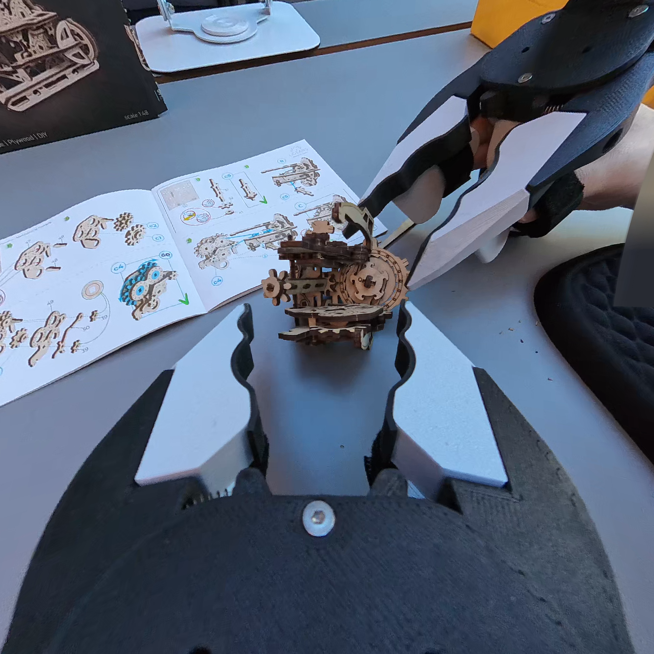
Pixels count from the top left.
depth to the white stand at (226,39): 35.5 cm
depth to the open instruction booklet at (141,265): 19.8 cm
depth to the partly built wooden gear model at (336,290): 15.6 cm
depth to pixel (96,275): 19.4 cm
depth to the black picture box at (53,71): 23.1 cm
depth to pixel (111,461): 6.4 cm
